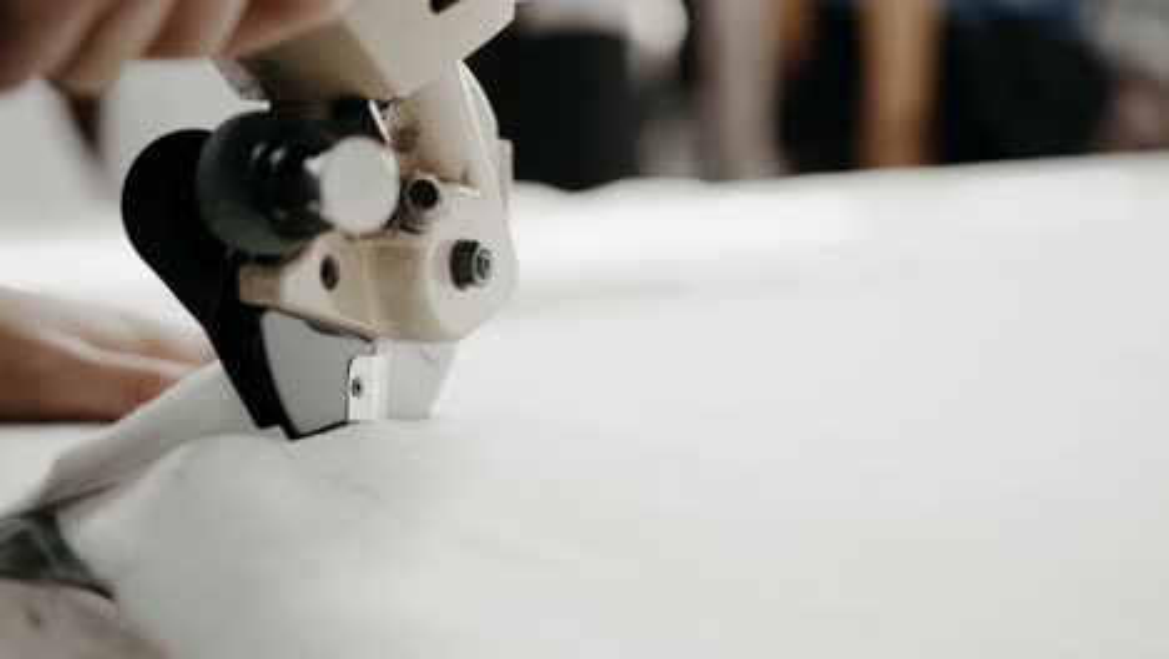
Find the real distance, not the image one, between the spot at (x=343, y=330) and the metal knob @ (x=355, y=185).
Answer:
44 mm.
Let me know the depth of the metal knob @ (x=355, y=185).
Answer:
433 mm.
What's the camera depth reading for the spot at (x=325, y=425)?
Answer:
476 mm.
